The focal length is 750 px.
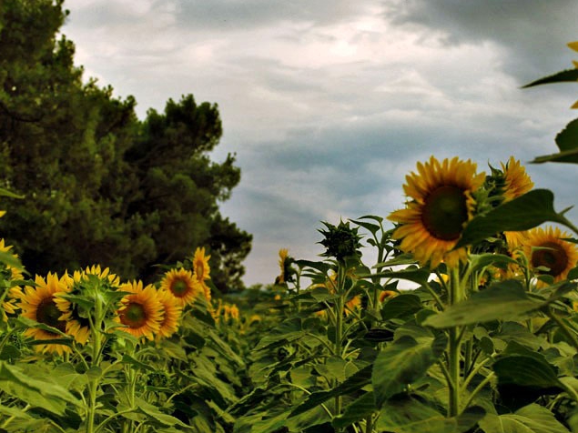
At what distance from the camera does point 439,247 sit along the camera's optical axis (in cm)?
156

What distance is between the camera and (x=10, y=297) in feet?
9.48

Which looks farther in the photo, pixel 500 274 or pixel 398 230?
pixel 500 274

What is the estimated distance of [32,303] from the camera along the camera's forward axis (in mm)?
2823

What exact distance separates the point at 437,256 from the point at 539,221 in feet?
1.48

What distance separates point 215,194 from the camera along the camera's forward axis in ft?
87.6

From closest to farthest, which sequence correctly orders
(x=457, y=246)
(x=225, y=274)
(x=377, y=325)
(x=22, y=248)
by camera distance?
(x=457, y=246) < (x=377, y=325) < (x=22, y=248) < (x=225, y=274)

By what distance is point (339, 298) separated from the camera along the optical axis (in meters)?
2.75

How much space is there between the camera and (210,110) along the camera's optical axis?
28.6 meters

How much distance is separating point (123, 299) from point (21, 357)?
54 centimetres

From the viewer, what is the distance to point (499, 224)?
1079 millimetres

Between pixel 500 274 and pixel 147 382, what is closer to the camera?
pixel 500 274

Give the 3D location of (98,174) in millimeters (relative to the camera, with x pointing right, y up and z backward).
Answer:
(-4777, 1061, -18867)

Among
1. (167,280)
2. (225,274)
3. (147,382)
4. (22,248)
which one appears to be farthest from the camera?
(225,274)

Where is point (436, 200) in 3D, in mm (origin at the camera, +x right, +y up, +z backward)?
(322, 35, -1629)

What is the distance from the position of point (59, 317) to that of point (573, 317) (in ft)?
5.92

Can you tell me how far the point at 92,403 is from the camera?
214cm

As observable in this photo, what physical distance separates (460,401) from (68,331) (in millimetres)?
1697

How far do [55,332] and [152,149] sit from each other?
2493cm

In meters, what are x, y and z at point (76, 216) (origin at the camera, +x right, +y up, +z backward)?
(-4.94, -0.01, -17.52)

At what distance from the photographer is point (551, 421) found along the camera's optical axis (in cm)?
130

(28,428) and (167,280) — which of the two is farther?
(167,280)

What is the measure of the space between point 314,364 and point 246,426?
2.98 feet
